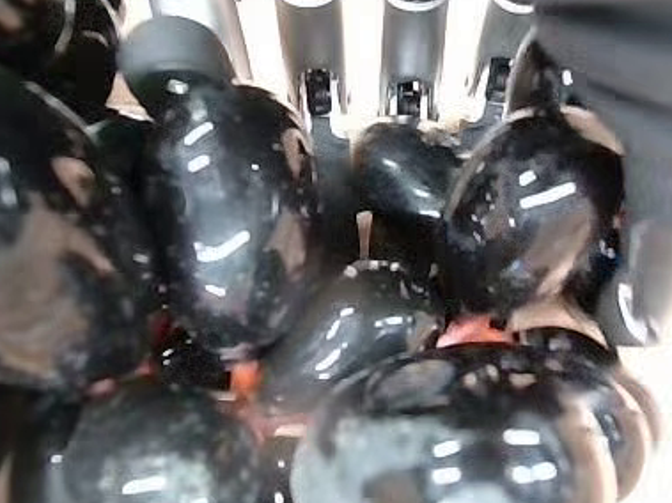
**Question:** Tell me the distance from the camera to the point at x=263, y=441.
**Answer:** Approximately 68 mm.

**Question:** Need depth of the point at x=566, y=376 from the camera.
**Answer:** Approximately 62 mm.

**Question:** How far apart are the point at x=298, y=477 and the point at x=630, y=294 in real space, point to point?
**Answer:** Approximately 50 mm.

**Question:** How far into the scene is the point at x=605, y=245, counting from the camera?
**Answer:** Approximately 71 mm.

**Question:** what depth is the point at x=296, y=487 at
**Answer:** Approximately 63 mm.

**Question:** Give an estimate of the distance between the point at x=263, y=441 and the point at x=605, y=245.
**Answer:** Approximately 51 mm.

